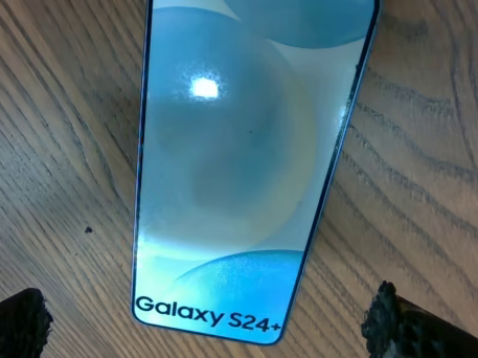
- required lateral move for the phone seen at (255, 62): Right
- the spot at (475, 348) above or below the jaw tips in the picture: Below
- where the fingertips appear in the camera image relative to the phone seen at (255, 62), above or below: Below
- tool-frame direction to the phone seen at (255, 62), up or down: Up
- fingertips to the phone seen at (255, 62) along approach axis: 2.2 inches
